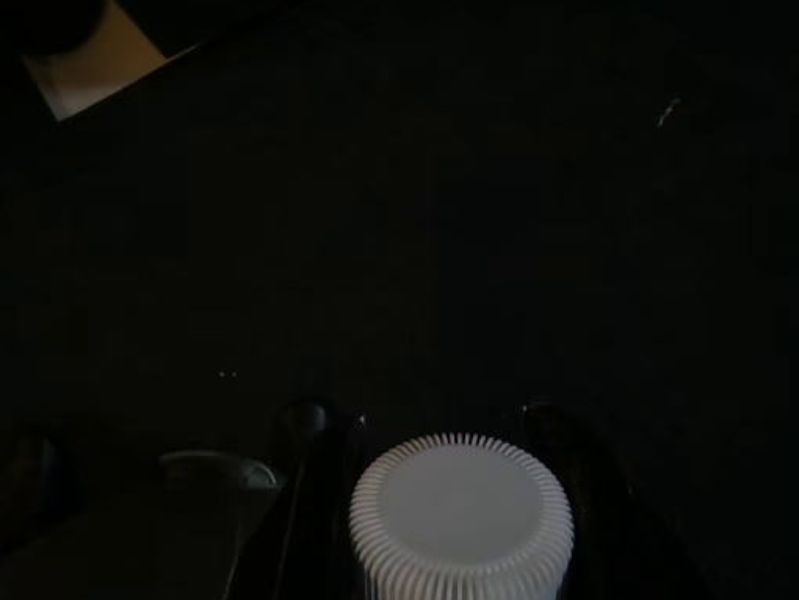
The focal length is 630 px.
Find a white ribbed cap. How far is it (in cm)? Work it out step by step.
Pixel: (459, 517)
Endpoints: (350, 522), (562, 580)
Apparent size = √((562 − 350)² + (580 − 522)²) = 220 px
Real size ≈ 2.4 cm
Distance = focal length × real size ÷ apparent size = 630 × 2.4 ÷ 220 = 6.9 cm
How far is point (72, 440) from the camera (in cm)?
65.8
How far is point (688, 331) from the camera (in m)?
0.606
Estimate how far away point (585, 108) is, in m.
0.609
